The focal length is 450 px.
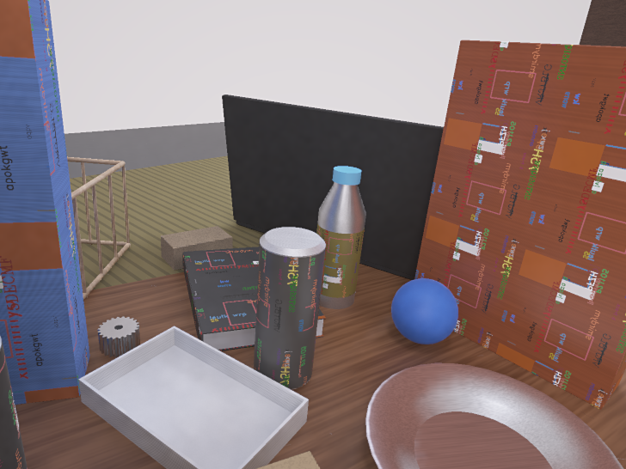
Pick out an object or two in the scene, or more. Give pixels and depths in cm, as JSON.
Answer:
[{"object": "box", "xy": [193, 243], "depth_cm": 58.0}, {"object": "gear", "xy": [119, 336], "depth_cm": 40.3}, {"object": "bottle", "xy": [341, 238], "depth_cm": 48.5}, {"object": "tray", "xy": [194, 407], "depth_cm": 35.7}]

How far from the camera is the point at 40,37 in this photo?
0.274m

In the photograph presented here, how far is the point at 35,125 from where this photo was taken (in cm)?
27.5

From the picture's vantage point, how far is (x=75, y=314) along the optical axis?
0.350 metres

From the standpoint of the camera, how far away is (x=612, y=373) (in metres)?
0.391

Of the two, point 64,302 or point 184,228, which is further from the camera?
point 184,228

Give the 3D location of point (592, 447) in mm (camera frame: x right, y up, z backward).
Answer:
(205, -156, -337)

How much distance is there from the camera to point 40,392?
1.137 feet

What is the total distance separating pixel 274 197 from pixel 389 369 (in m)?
0.324

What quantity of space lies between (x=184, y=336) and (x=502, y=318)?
0.310 m

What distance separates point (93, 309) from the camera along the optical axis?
1.552 ft

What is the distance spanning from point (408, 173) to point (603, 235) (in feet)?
0.710

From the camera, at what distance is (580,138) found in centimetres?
37.1

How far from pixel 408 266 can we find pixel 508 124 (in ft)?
0.787

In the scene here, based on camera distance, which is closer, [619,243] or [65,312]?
[65,312]

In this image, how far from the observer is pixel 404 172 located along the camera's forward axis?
1.765 feet

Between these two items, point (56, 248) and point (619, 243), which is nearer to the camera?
point (56, 248)

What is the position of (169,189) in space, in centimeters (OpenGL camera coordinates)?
(-28.4, 9.0, -88.3)
